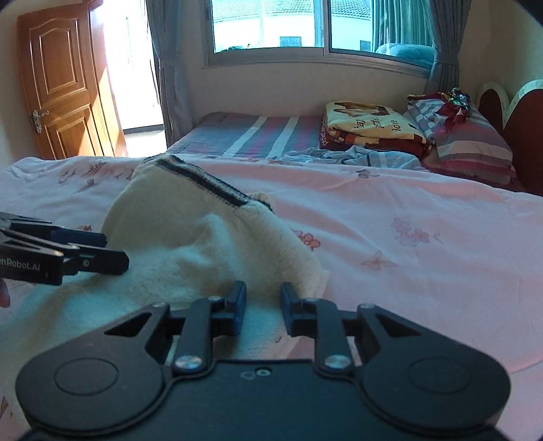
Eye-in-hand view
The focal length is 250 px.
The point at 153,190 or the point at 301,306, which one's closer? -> The point at 301,306.
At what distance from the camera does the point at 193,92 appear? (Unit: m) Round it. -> Around 1.7 m.
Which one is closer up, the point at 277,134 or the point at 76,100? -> The point at 277,134.
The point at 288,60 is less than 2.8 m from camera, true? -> Yes.
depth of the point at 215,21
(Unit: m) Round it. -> Around 1.4 m.
